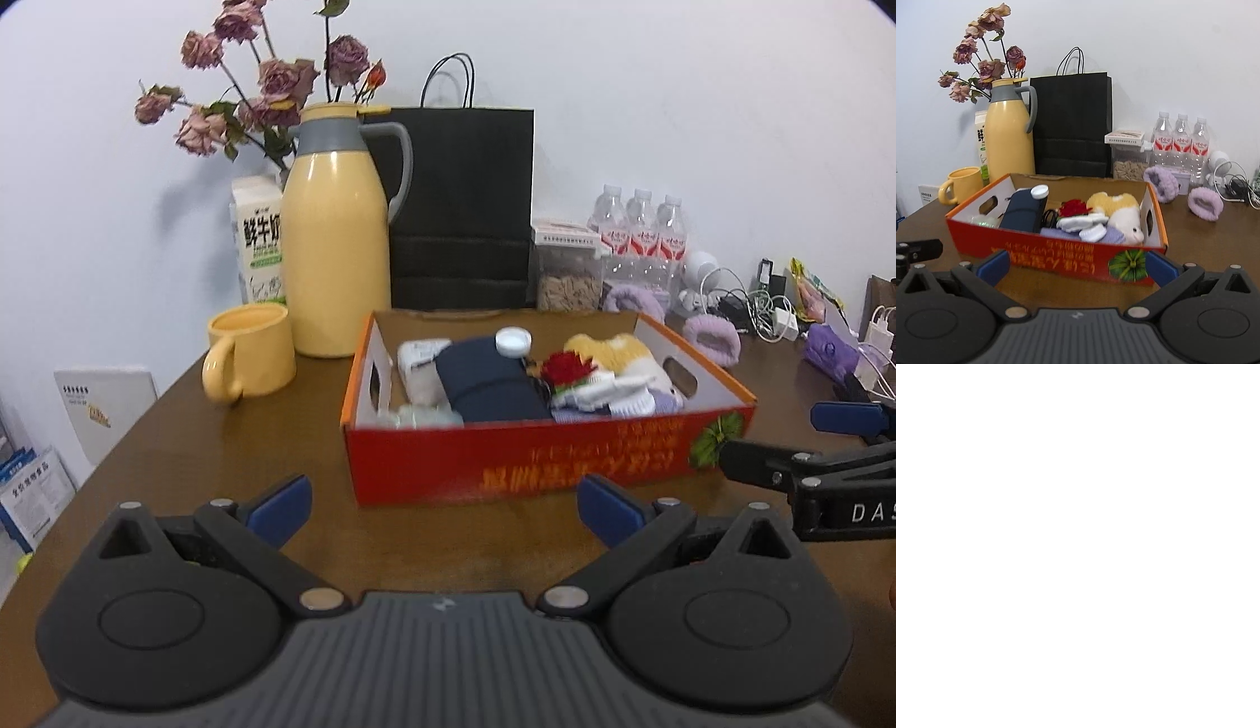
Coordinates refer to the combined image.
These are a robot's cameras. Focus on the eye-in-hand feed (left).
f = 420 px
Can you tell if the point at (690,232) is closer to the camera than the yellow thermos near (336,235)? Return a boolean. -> False
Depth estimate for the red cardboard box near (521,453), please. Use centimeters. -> Approximately 26.6 cm.
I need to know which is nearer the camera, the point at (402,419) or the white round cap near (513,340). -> The point at (402,419).
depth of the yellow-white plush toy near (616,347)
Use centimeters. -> Approximately 40.7 cm.
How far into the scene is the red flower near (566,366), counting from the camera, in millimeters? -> Approximately 359 mm.
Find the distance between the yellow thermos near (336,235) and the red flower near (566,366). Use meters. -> Approximately 0.289 m.
